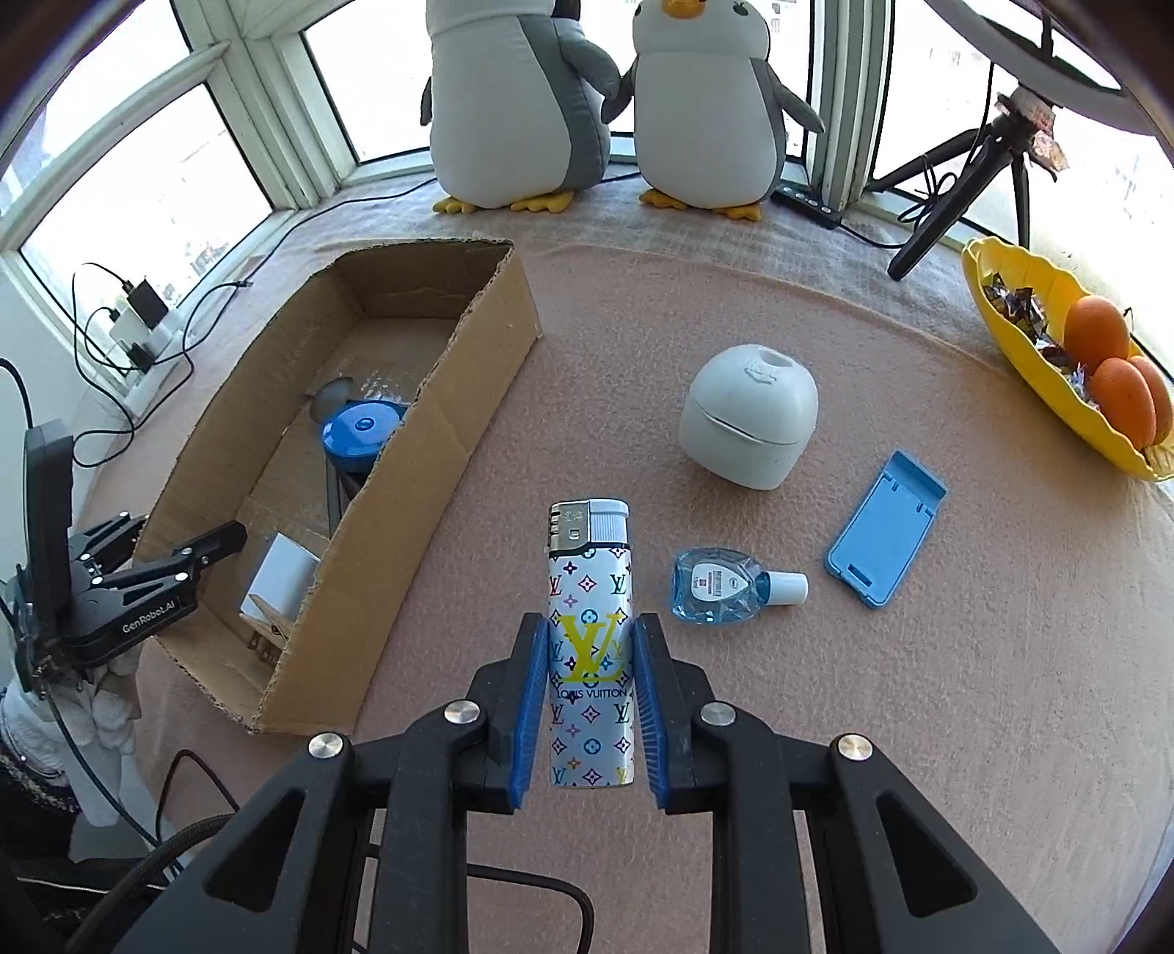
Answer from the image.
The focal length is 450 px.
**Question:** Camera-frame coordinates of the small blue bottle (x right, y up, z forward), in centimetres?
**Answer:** [5.1, -2.8, 16.6]

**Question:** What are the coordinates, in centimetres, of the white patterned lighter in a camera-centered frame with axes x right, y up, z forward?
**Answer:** [0.0, -2.1, 11.8]

